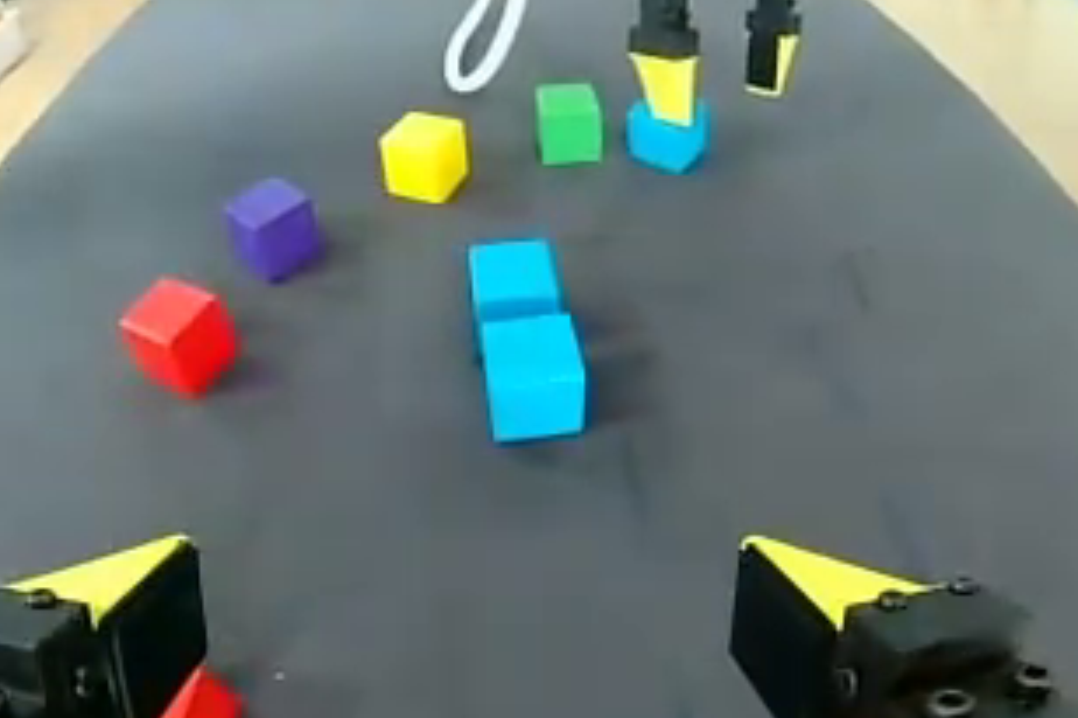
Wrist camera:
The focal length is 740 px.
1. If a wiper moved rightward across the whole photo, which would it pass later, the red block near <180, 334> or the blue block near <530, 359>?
The blue block
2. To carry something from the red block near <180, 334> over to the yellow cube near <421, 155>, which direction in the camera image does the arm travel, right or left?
Right
